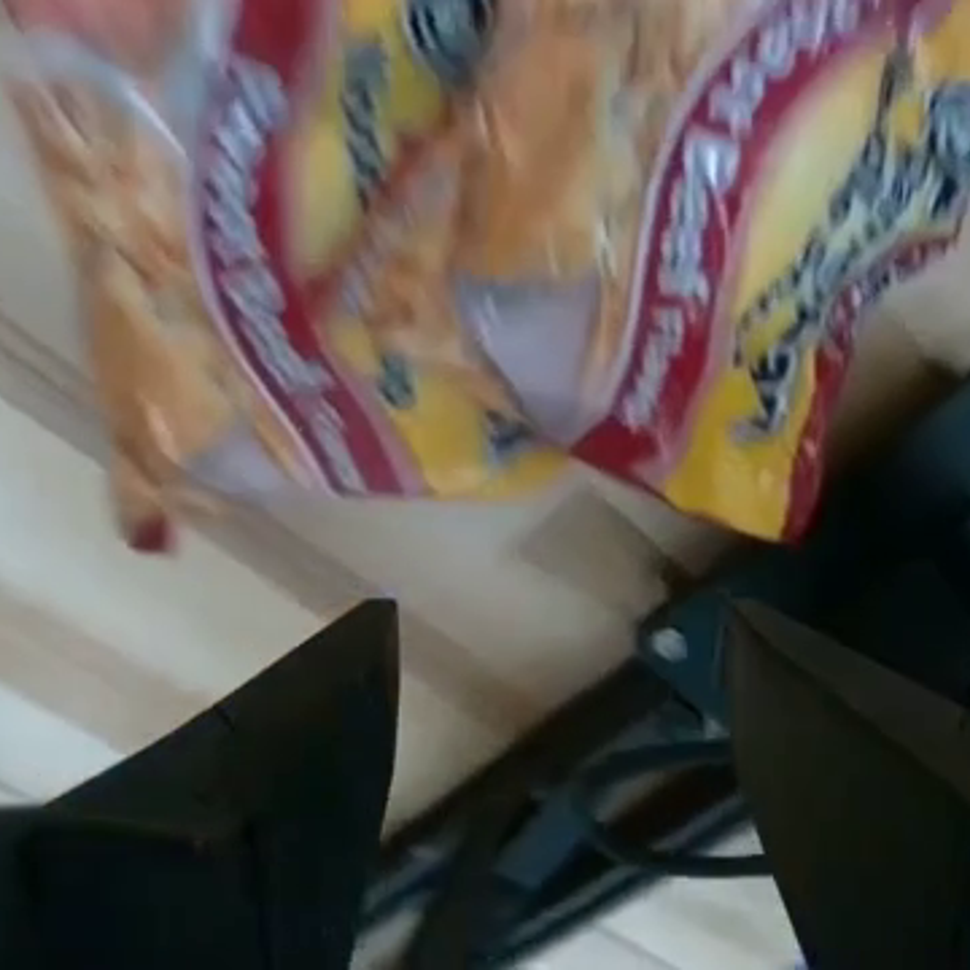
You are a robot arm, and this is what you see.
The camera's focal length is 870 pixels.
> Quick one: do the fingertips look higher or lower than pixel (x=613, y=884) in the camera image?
higher
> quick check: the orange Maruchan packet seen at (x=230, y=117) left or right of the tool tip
left
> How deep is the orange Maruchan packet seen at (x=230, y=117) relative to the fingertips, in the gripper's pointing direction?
0.072 m
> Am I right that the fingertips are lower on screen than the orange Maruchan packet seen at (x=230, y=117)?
yes
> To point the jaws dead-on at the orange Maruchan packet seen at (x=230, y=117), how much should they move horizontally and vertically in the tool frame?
0.056 m left and 0.064 m up
